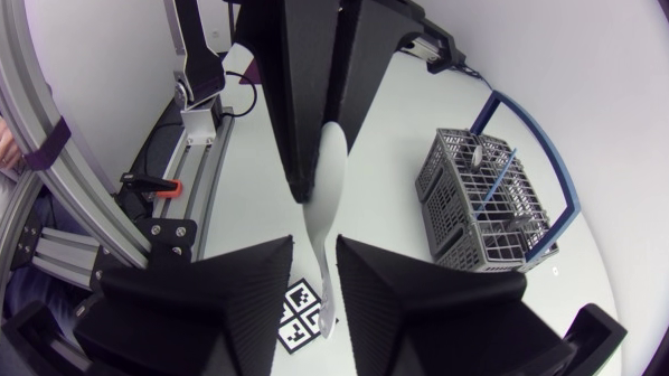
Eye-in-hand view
Point [283, 210] appears at a camera distance of 0.375 metres.
Comparing the white spoon near [330, 182] with point [104, 116], the object at greater depth is point [104, 116].
The actual distance between the white spoon near [330, 182] and point [352, 367] is close to 0.271 metres.
The distance from the camera to point [389, 35] comes out to 0.080 metres.
Point [196, 196] appears at a camera distance of 0.325 metres.
The distance between the lens and point [106, 106] is 1.006 metres.
The distance of point [283, 210] from point [106, 106] is about 1.516 metres.
